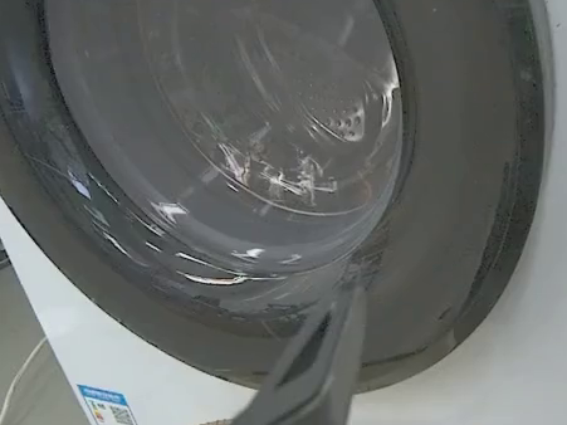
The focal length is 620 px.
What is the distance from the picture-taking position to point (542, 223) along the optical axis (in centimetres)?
38.1

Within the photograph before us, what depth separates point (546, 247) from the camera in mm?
387

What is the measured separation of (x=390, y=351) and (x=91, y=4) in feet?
1.16

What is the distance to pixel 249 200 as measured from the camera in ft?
1.86

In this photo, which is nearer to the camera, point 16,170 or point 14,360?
point 16,170

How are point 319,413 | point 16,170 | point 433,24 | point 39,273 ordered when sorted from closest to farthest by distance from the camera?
point 319,413 < point 433,24 < point 16,170 < point 39,273

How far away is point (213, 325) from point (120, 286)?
0.312ft

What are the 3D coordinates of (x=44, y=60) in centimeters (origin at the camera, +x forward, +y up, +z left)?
(56.3, 11.7, 18.0)

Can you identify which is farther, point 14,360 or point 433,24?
point 14,360

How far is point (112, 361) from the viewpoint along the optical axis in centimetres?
71.2

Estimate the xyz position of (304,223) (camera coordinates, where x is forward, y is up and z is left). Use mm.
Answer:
(536, -9, -18)

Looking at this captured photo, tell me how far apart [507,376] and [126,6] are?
410mm

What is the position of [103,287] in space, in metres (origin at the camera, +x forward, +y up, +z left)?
(0.599, -0.067, 0.152)

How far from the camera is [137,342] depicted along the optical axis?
673 mm

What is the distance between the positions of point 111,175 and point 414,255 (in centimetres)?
29.4

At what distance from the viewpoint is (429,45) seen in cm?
35.3

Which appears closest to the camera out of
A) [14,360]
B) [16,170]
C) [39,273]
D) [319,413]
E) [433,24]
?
[319,413]

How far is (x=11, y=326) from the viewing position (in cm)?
124.1

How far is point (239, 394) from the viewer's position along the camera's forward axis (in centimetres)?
63.1

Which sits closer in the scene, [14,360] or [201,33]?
[201,33]

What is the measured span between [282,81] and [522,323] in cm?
25.7

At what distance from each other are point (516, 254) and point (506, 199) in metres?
0.04

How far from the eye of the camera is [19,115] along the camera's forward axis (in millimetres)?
574
